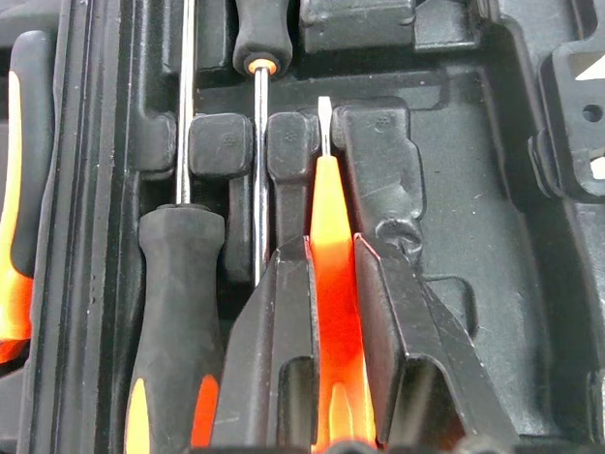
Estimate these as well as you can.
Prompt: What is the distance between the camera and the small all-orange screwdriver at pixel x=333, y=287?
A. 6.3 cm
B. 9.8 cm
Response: B

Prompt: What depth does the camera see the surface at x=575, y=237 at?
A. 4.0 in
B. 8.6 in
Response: A

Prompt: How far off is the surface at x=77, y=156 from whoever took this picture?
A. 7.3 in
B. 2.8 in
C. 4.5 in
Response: C

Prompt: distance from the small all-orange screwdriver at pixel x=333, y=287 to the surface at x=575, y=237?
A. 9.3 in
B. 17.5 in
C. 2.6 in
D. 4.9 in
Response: C

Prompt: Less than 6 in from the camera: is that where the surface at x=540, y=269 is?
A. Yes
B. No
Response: A

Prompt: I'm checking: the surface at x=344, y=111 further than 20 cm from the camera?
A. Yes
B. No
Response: B

